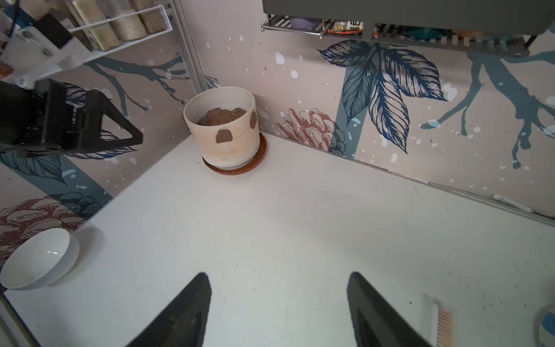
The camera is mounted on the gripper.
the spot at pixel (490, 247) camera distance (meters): 0.445
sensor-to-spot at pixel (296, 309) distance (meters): 0.388
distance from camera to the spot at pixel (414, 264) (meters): 0.431
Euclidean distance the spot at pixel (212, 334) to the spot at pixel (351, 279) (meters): 0.399
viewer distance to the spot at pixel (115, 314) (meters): 0.396
